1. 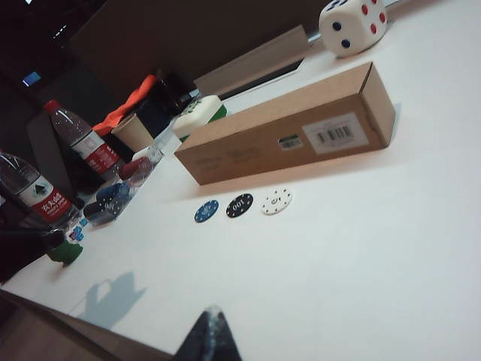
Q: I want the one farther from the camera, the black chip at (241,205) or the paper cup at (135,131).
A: paper cup
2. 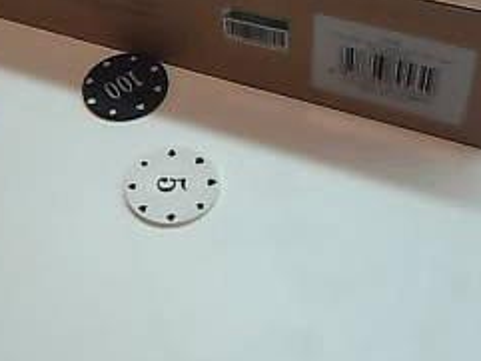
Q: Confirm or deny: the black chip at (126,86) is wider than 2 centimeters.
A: Yes
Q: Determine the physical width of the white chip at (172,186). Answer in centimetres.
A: 3.9
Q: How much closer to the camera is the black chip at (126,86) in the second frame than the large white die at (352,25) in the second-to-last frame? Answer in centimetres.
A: 13.4
